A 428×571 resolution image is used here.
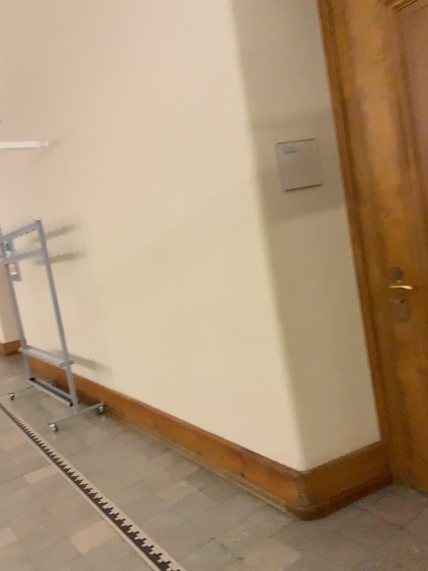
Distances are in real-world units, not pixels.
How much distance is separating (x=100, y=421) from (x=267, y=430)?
2030mm

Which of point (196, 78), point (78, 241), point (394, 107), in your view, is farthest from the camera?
point (78, 241)

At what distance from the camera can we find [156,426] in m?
3.45

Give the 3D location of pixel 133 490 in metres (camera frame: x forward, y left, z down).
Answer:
(2.74, 0.46, 1.22)

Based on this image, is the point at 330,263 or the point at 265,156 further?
the point at 330,263

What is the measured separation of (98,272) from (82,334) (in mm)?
892

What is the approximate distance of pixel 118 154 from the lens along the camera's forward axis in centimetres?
316

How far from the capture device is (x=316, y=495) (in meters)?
2.25

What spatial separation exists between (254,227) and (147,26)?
133 centimetres

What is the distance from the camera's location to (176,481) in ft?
9.06

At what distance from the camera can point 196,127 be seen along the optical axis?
7.84 ft

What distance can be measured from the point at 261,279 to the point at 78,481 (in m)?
1.83

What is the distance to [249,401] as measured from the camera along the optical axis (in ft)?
8.16

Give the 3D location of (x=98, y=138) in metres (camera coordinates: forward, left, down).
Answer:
(3.37, 0.82, -1.00)

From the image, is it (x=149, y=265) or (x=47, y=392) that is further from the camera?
(x=47, y=392)

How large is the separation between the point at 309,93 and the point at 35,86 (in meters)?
2.88

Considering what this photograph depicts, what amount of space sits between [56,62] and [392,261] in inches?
119

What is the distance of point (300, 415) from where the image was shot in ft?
7.35

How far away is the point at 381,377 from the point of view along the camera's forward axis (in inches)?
91.8

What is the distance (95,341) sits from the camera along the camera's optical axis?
4.26m

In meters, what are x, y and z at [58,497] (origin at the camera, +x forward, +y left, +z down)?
(2.84, 0.93, 1.30)

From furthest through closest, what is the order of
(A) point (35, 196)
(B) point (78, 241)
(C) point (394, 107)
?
(A) point (35, 196)
(B) point (78, 241)
(C) point (394, 107)

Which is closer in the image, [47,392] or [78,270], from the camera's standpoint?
[78,270]
